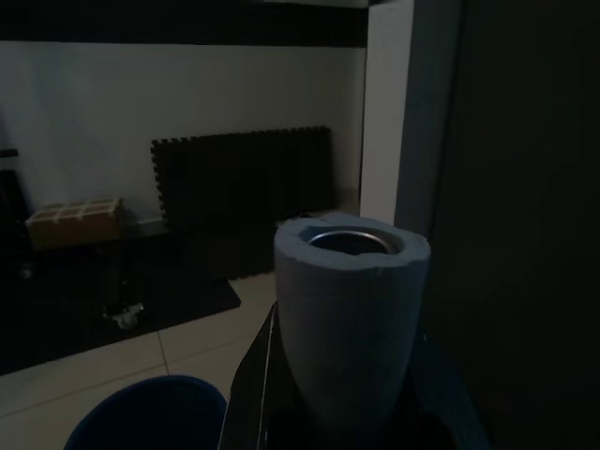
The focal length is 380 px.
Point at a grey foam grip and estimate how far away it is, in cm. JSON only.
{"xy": [349, 307], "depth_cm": 5.7}
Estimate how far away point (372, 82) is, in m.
0.807
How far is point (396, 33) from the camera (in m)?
0.724
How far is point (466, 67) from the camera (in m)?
0.729
